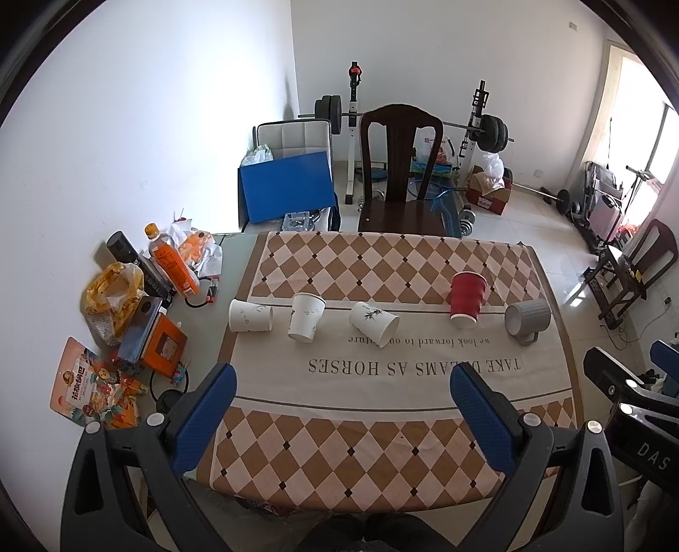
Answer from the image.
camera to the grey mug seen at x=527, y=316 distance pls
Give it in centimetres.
49.7 cm.

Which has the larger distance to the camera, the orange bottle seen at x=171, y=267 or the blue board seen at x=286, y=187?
The blue board.

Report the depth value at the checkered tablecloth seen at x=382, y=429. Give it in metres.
0.452 m.

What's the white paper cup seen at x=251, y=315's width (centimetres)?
6.2 cm.

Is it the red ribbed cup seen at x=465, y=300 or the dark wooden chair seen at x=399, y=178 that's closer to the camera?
The red ribbed cup.

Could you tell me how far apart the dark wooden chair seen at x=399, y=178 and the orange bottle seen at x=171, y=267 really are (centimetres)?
120.1 cm.

